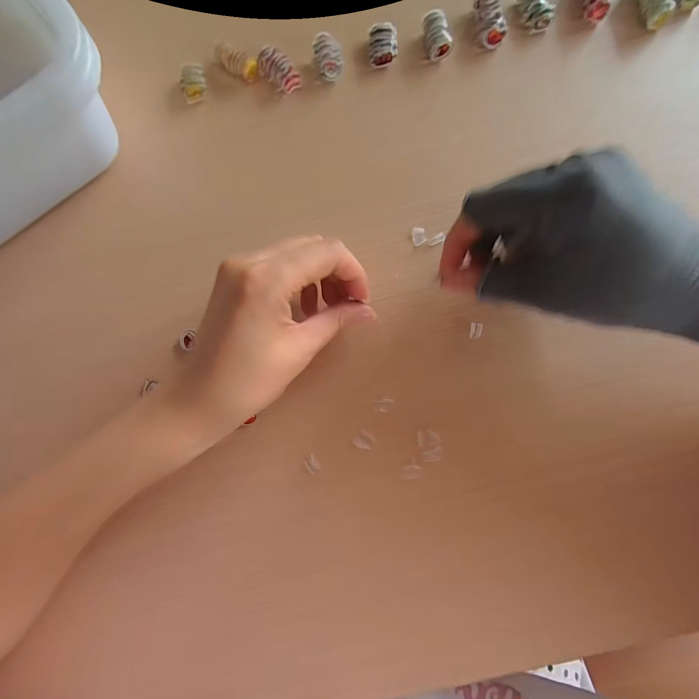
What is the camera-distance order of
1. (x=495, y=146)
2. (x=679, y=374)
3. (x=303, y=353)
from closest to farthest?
(x=303, y=353), (x=679, y=374), (x=495, y=146)

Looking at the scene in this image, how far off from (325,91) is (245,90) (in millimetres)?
60

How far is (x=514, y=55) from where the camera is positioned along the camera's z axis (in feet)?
0.857

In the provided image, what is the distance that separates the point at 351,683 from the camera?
21.7cm

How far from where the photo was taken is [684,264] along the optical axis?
0.150m

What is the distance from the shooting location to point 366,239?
0.248 metres

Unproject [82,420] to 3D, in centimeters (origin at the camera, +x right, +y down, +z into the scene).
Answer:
(-23.2, 6.2, 29.4)

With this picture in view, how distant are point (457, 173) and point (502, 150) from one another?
0.034m

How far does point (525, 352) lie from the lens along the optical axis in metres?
0.224

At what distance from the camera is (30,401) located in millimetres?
280

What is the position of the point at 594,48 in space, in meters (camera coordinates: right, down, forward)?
(0.177, -0.217, 0.260)

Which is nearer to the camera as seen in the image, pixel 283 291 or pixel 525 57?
pixel 283 291

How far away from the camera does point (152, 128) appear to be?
261 millimetres

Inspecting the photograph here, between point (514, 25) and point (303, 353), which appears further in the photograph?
point (514, 25)

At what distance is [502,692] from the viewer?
0.230m

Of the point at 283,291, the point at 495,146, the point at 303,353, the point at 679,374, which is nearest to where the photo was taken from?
the point at 283,291

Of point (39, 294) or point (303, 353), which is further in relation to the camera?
point (39, 294)

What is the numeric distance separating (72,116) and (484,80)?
0.272 metres

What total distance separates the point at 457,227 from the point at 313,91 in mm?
169

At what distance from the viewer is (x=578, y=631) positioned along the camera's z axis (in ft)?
0.701

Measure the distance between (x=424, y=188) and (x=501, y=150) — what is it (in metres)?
0.058

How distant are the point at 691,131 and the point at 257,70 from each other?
1.019 ft

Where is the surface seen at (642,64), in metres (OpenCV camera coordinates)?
(0.208, -0.202, 0.256)
